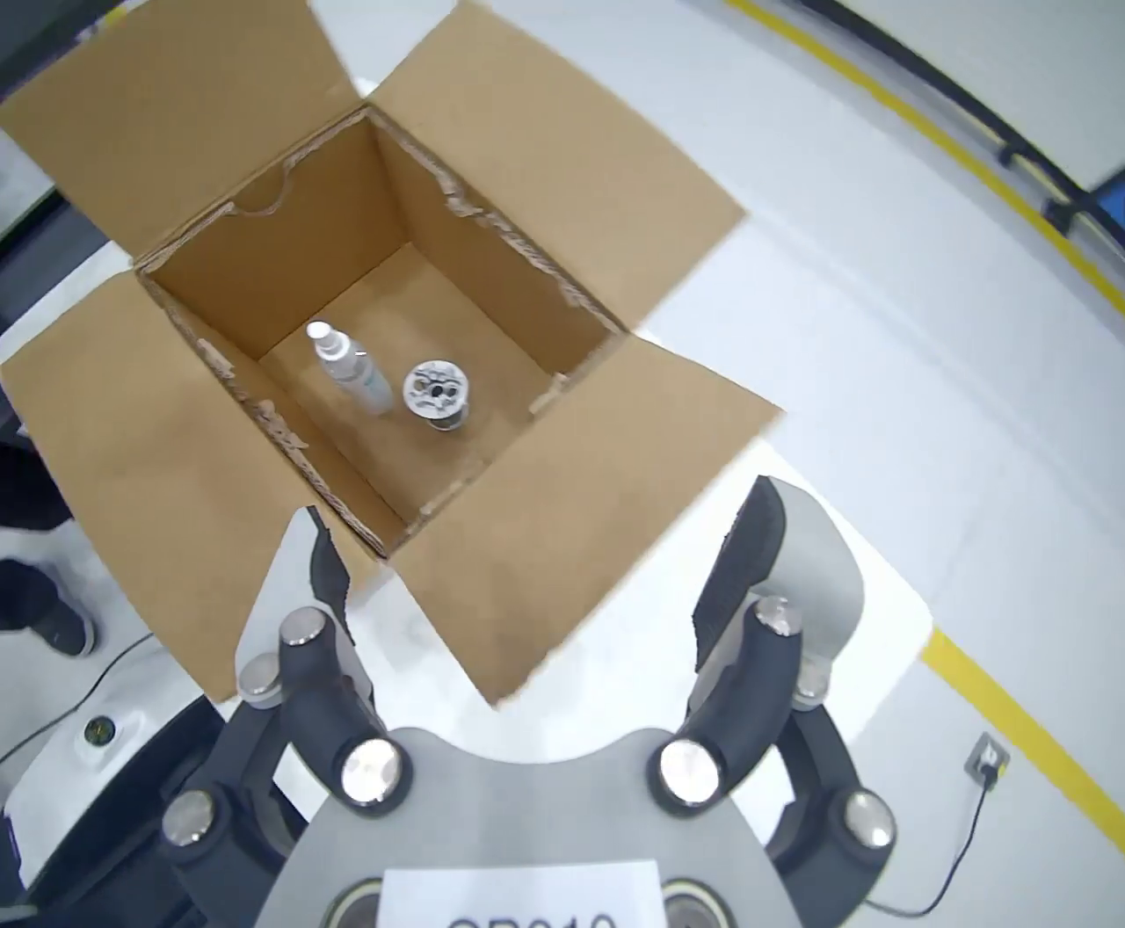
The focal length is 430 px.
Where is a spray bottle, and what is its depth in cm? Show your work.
Pixel: (352, 368)
Endpoints: (332, 380), (367, 353)
Span in the image = sqrt((367 - 332)^2 + (380 - 353)^2) = 44 px
Physical span ≈ 3.7 cm
Distance from the camera = focal length * physical span / span in the image = 430 * 3.7 / 44 = 36.2 cm
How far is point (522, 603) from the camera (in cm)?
23.8
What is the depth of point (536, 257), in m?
0.312
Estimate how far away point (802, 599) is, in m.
0.079
